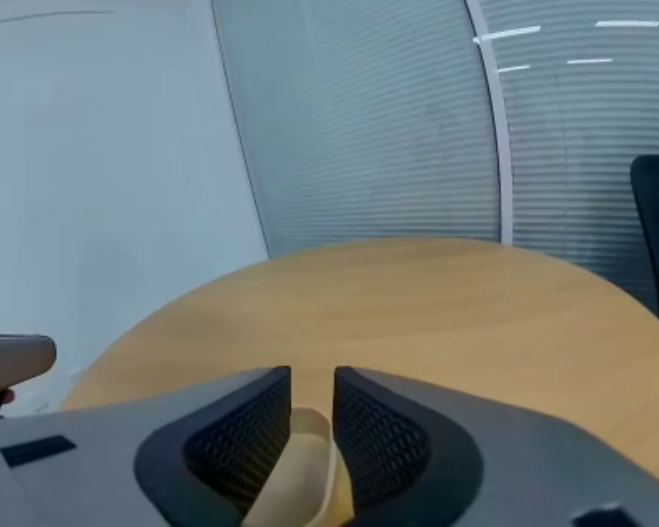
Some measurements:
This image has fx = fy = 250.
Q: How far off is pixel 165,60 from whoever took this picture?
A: 83.4 cm
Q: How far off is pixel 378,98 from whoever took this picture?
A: 64.9 cm
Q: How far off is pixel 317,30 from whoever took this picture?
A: 63.6 cm
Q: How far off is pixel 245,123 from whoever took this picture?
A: 98.3 cm
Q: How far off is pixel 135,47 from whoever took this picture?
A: 72.2 cm
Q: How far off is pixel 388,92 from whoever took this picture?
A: 62.5 cm
